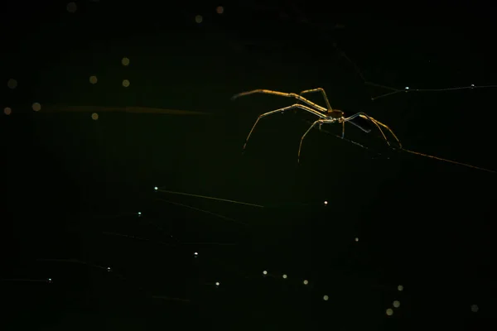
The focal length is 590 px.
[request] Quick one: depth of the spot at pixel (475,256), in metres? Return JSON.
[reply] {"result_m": 0.101}
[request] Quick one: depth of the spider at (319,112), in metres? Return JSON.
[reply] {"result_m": 0.096}
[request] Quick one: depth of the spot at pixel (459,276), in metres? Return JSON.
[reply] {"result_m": 0.101}
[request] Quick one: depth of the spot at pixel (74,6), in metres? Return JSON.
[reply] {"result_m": 0.094}
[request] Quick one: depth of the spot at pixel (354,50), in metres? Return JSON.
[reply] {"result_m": 0.096}
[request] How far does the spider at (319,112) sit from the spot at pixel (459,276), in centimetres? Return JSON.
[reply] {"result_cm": 3.7}
